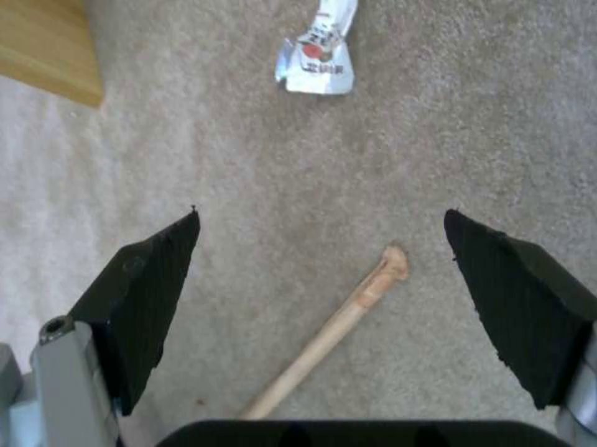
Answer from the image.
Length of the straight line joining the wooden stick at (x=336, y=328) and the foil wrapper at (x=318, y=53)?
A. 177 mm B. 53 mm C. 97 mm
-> A
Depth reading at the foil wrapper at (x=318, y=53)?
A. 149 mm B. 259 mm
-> B
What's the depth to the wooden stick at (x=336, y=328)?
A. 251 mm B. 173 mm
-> A
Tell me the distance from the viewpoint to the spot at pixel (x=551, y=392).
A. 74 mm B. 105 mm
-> A
